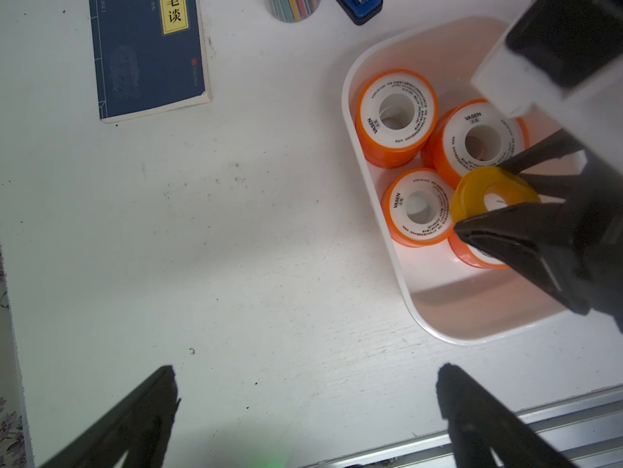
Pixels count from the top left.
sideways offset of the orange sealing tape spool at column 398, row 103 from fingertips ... right 0.077 metres
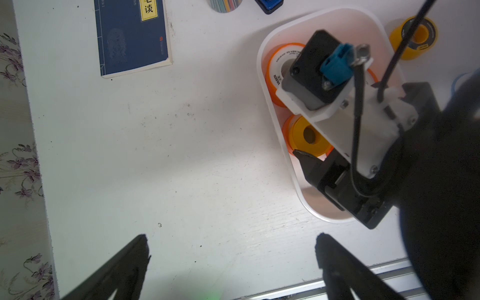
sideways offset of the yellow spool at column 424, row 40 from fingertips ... right 0.278 metres
